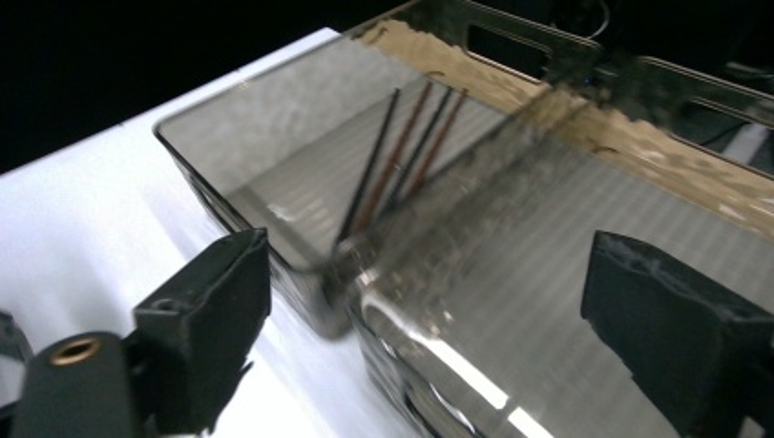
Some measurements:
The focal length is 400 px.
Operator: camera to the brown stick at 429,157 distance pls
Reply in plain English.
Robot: 0.314 m, roughly.
